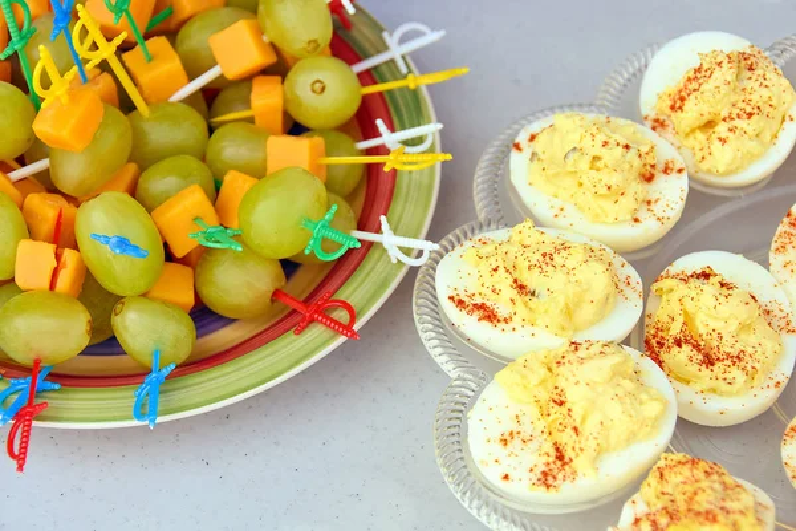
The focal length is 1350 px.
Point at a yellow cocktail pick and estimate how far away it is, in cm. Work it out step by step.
Location: (370, 89)
Edges: (211, 121), (468, 71)
Size in the image = √((468 − 211)² + (121 − 71)²) = 262 px
Real size ≈ 7.8 cm
Distance = focal length × real size ÷ size in the image = 1350 × 7.8 ÷ 262 = 40.2 cm
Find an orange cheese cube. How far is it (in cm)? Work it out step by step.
Location: (183, 218)
Edges: (169, 247), (200, 187)
Size in the image = √((200 − 169)² + (247 − 187)²) = 68 px
Real size ≈ 1.8 cm
Distance = focal length × real size ÷ size in the image = 1350 × 1.8 ÷ 68 = 35.7 cm
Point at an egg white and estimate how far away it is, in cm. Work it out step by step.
Location: (526, 455)
Edges: (472, 458), (669, 440)
Size in the image = √((669 − 472)² + (458 − 440)²) = 198 px
Real size ≈ 4.8 cm
Distance = focal length × real size ÷ size in the image = 1350 × 4.8 ÷ 198 = 32.7 cm
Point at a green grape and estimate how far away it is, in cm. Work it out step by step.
Location: (125, 226)
Edges: (96, 197), (143, 292)
Size in the image = √((143 − 96)² + (292 − 197)²) = 106 px
Real size ≈ 2.8 cm
Distance = focal length × real size ÷ size in the image = 1350 × 2.8 ÷ 106 = 35.7 cm
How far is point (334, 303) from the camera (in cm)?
36.7
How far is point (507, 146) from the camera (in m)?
0.401
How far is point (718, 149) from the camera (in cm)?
38.3
